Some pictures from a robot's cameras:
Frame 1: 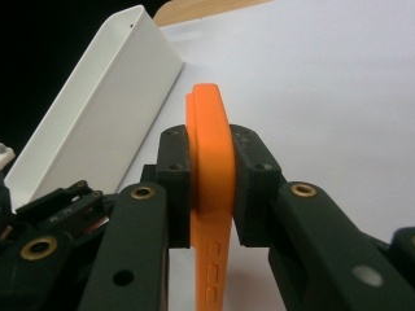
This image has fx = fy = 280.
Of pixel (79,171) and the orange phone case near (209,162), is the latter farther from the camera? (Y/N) N
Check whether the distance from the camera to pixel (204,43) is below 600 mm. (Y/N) Y
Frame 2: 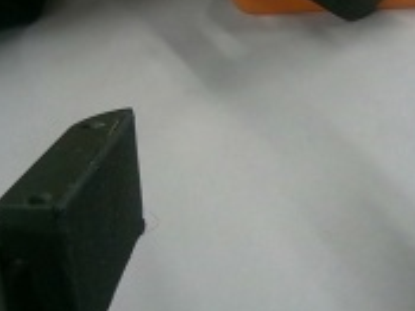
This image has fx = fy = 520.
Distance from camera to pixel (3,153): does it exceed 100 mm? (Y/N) Y
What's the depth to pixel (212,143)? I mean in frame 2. 189 mm
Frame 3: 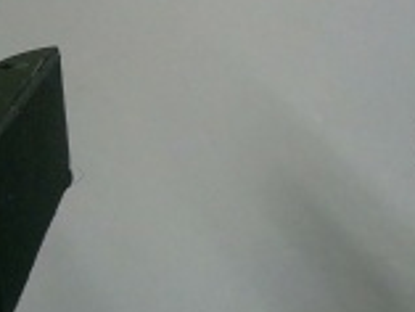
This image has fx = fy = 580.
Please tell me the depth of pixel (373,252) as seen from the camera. 148 mm
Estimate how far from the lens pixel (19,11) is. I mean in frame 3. 239 mm
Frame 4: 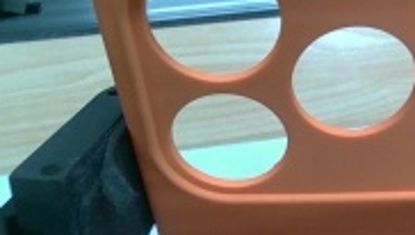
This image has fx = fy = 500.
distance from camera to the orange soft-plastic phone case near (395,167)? 76 mm
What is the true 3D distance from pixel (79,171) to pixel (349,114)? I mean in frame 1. 270 mm
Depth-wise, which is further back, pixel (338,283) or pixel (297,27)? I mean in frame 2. pixel (297,27)
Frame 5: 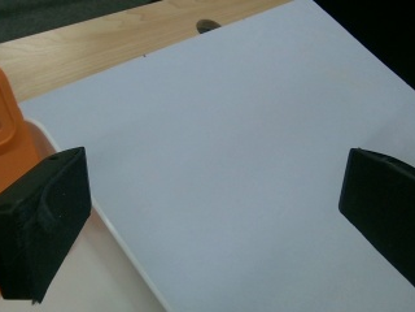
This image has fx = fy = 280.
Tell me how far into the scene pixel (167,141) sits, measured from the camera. 307 mm
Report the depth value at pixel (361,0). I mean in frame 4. 62 mm
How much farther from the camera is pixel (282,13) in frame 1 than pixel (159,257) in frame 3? 175 mm
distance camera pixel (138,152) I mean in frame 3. 184 mm
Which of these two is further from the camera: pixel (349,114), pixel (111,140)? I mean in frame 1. pixel (111,140)
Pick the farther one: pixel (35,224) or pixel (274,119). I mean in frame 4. pixel (274,119)
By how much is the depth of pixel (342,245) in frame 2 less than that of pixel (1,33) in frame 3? 87 mm
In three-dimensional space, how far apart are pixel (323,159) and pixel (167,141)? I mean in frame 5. 204 mm
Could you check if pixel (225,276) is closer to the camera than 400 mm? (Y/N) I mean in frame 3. Y
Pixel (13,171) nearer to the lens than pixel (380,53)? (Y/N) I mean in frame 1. N
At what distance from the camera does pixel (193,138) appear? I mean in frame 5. 320 mm
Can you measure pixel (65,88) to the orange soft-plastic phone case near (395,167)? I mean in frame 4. 267 mm
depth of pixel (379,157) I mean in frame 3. 161 mm
